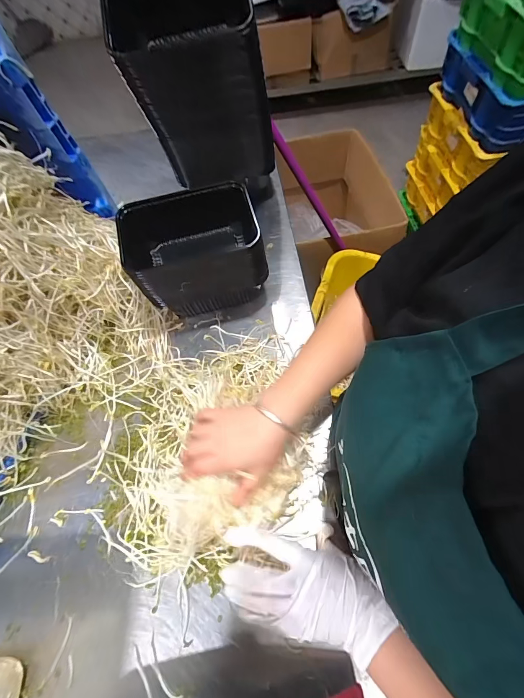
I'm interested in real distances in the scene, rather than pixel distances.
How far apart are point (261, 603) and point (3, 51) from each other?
0.68 metres

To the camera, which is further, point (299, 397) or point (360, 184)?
point (360, 184)

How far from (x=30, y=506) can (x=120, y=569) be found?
15.0 cm

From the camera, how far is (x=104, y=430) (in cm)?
49.0

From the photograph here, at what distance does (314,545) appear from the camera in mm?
378

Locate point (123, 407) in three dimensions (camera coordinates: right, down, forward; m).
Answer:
(-0.198, 0.088, 0.500)

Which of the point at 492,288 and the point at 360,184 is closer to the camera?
the point at 492,288

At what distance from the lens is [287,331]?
531 mm

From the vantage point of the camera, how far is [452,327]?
19.9 cm

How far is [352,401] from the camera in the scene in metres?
0.28

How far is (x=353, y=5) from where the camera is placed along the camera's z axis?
1.82 metres

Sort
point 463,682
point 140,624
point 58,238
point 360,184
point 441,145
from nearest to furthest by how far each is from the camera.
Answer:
1. point 463,682
2. point 140,624
3. point 58,238
4. point 441,145
5. point 360,184

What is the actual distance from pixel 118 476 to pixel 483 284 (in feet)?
1.50

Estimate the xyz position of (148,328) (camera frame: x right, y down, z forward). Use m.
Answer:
(-0.176, -0.030, 0.547)

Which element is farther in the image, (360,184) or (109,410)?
(360,184)

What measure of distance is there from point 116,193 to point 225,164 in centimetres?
27.8

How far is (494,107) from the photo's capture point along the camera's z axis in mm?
817

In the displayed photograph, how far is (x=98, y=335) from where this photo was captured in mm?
544

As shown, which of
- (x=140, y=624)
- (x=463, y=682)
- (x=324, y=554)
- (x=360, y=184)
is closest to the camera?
(x=463, y=682)

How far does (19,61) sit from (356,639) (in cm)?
72.5

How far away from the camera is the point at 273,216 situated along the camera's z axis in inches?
26.57

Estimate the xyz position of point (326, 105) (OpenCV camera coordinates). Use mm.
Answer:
(451, -1646, 2349)

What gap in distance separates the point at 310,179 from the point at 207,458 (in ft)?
4.80
